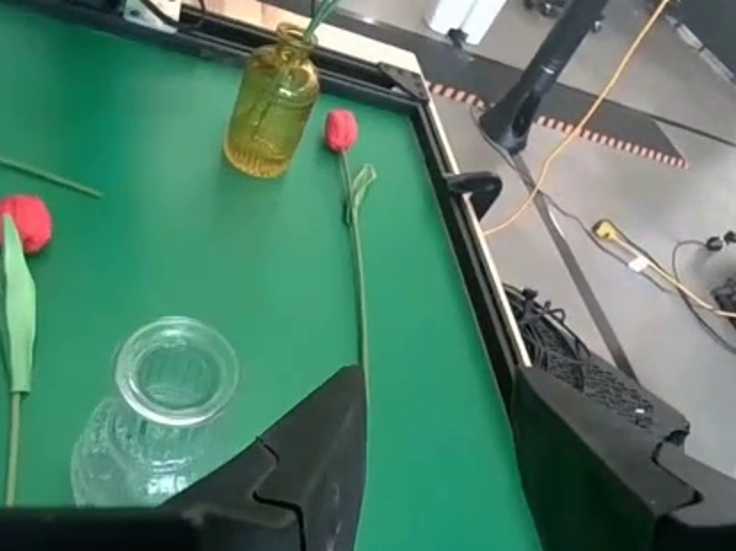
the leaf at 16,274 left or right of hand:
Left
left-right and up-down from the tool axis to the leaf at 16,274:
230 mm left, 50 mm down
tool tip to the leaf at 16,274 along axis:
224 mm
